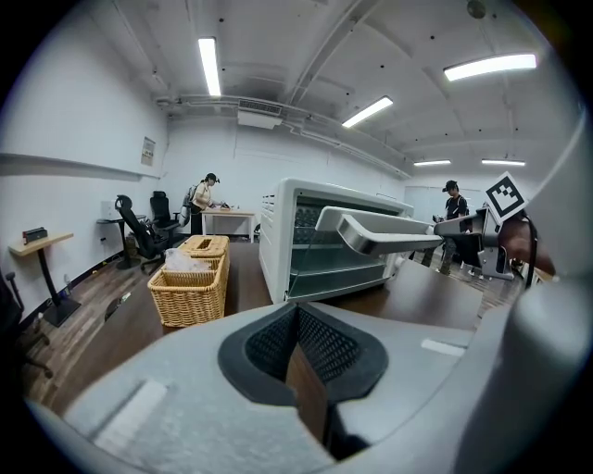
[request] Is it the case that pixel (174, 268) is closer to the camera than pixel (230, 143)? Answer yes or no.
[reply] yes
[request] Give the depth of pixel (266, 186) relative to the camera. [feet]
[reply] 11.0
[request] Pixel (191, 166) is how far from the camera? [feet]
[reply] 8.7
